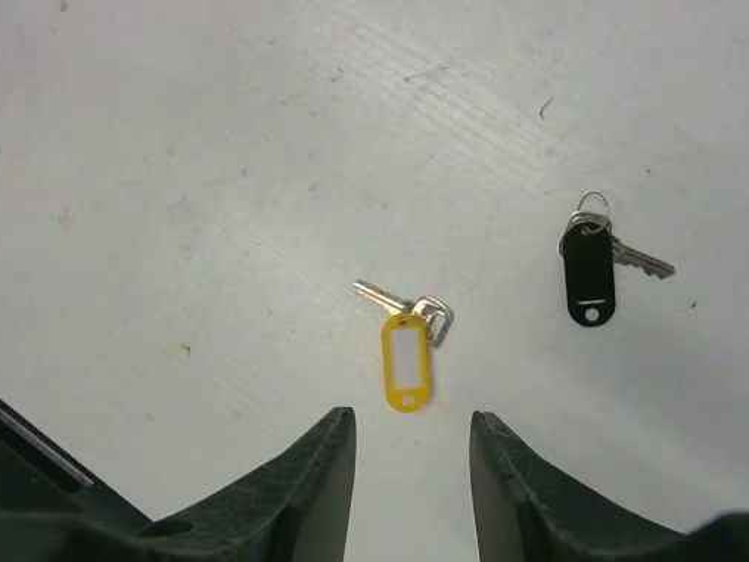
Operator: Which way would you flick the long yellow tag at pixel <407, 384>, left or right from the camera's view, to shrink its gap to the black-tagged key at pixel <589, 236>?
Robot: right
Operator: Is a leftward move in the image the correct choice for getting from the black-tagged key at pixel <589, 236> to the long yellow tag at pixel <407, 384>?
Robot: yes
